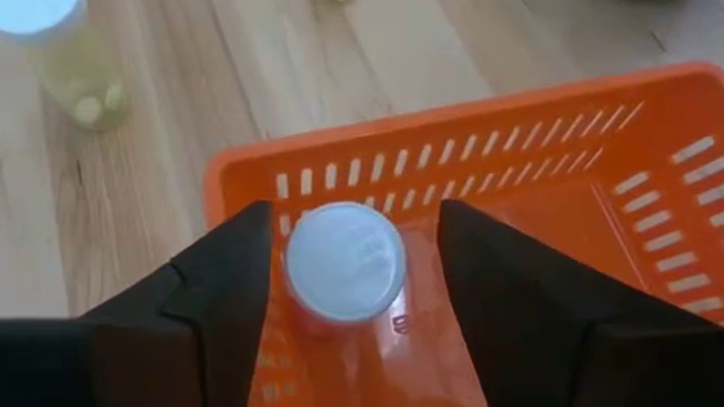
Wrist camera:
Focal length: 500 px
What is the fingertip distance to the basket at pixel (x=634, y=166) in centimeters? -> 11.9
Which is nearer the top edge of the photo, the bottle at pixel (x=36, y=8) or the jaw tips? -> the bottle at pixel (x=36, y=8)
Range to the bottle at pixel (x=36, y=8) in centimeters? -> 14.0
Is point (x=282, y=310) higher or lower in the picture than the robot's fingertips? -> lower
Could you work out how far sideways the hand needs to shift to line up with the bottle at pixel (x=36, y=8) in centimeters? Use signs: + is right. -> -8.8
